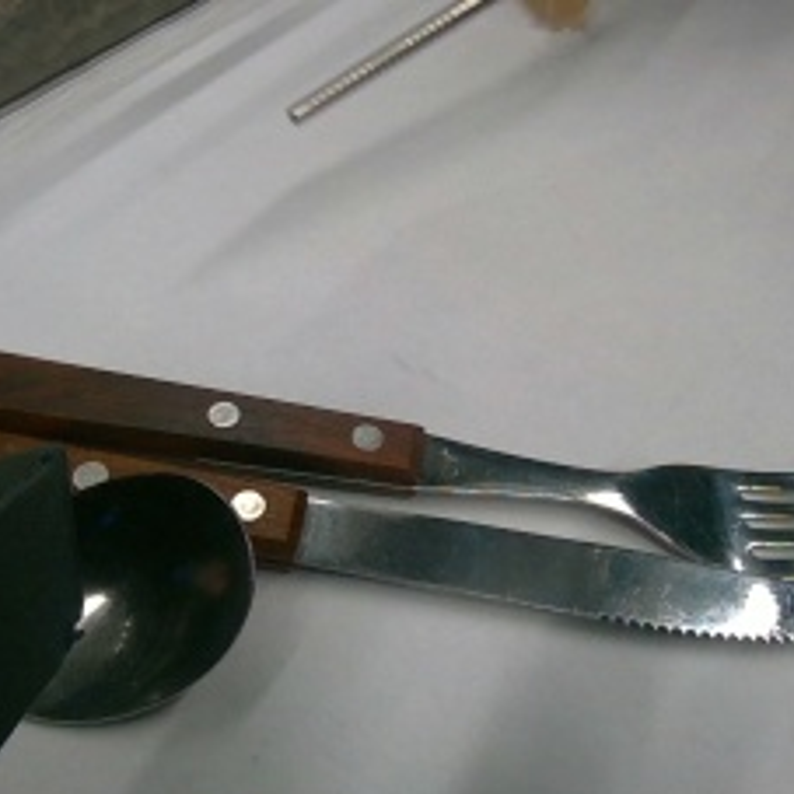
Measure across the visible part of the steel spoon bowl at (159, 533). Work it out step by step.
Physical span ≈ 3.6 cm
Edge pixels: (127, 718), (179, 478)
Apparent span = √((179 - 127)² + (718 - 478)²) = 246 px
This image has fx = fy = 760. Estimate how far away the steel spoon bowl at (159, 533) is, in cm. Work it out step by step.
Depth = focal length · physical span / apparent span = 760 · 3.6 / 246 = 11.1 cm
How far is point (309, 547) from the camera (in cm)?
13.0
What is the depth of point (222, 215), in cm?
18.7
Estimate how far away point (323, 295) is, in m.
0.17
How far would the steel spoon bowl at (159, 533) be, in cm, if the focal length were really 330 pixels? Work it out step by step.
Depth = focal length · physical span / apparent span = 330 · 3.6 / 246 = 4.8 cm
